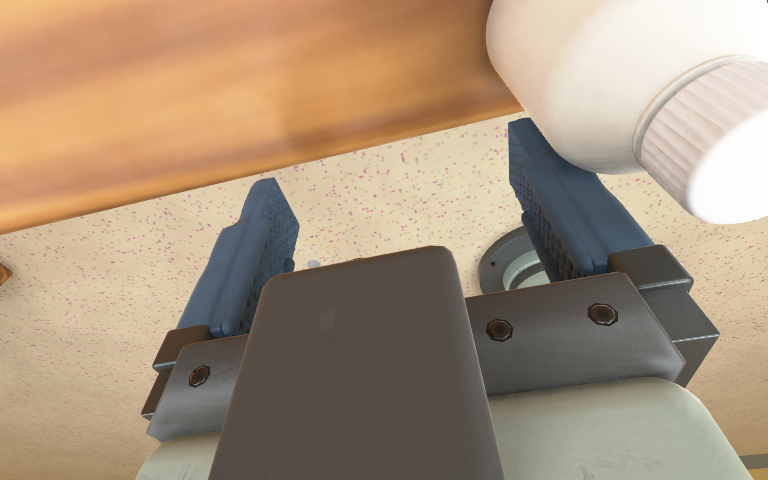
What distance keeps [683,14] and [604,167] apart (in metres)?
0.035

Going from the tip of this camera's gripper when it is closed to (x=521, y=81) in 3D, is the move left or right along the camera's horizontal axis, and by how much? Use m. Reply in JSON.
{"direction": "right", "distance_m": 0.037}

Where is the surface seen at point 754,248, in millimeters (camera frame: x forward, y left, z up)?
(1438, -1444, -33)

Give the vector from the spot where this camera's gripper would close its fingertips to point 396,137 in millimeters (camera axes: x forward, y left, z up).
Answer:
(27, -2, 25)

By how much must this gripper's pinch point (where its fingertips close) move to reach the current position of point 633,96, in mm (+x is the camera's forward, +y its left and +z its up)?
(-79, -48, 4)

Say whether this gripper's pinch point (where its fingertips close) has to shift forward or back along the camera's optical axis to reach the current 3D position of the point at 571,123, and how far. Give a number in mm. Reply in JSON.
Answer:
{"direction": "back", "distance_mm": 66}

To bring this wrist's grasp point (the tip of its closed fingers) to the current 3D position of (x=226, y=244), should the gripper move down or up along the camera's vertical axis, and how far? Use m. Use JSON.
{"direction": "down", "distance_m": 0.027}

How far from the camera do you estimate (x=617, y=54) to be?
78mm

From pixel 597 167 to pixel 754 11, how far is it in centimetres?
4.0

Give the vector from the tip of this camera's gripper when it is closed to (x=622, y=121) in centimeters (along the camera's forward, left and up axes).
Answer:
(-7.5, -4.8, 0.0)

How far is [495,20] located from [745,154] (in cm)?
9.7

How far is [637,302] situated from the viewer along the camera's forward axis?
0.065 metres

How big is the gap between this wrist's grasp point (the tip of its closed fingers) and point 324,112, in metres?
0.046

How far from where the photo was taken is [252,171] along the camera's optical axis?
194 mm

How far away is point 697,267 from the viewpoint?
4.939 ft

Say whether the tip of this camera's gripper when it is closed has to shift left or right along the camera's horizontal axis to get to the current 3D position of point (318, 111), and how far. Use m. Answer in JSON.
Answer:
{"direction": "left", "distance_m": 0.034}

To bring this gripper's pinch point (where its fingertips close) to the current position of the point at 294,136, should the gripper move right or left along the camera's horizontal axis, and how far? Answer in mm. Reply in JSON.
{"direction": "left", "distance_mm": 46}

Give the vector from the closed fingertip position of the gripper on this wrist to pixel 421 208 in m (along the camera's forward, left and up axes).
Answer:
(1.118, -0.126, 0.083)

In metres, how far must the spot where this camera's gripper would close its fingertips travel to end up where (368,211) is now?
1.126

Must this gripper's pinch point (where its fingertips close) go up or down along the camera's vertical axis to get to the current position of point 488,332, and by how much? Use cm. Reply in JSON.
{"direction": "down", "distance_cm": 4.3}
